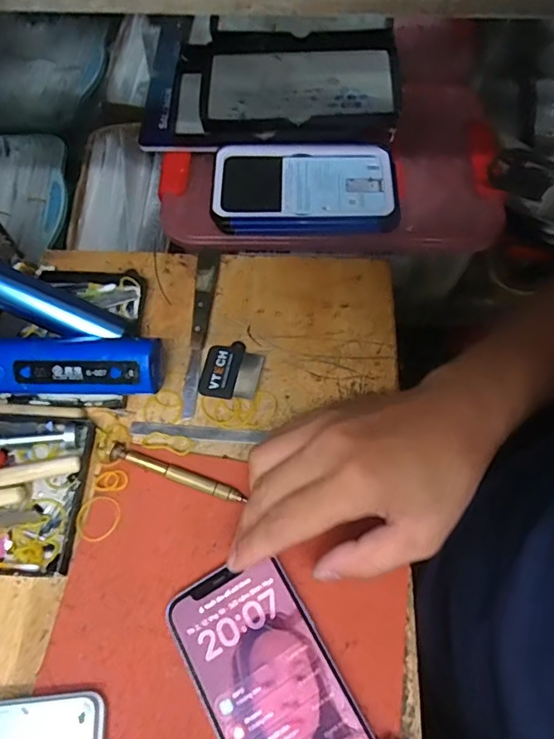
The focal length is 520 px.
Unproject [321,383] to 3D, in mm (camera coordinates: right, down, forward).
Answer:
(32, 10, 375)

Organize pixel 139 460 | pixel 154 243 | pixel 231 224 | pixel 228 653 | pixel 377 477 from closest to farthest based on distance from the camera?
pixel 377 477 → pixel 228 653 → pixel 139 460 → pixel 231 224 → pixel 154 243

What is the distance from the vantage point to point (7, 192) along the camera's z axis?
560 mm

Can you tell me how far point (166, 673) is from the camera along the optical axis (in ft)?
0.99

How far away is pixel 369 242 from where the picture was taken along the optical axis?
0.46 metres

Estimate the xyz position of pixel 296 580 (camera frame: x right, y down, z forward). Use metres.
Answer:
(0.012, 0.126, 0.317)

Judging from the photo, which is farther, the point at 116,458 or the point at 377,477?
the point at 116,458

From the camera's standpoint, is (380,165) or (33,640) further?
(380,165)

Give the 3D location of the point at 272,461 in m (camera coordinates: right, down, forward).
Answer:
(-0.003, 0.052, 0.298)

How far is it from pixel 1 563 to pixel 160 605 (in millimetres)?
102

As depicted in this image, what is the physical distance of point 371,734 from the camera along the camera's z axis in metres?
0.28

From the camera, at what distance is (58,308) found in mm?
357

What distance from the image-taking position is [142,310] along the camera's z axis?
15.73 inches

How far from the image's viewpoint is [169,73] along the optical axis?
20.25 inches

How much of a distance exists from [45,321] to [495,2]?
0.32 meters

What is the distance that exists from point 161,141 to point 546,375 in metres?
0.39

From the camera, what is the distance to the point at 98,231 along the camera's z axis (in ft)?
1.71

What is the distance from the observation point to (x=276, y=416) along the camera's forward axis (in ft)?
1.20

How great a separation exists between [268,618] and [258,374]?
0.16 meters

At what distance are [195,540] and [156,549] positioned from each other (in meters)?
0.02

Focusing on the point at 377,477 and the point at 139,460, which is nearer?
the point at 377,477

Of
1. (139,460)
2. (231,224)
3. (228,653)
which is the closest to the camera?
(228,653)

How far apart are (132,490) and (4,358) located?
11.5 centimetres
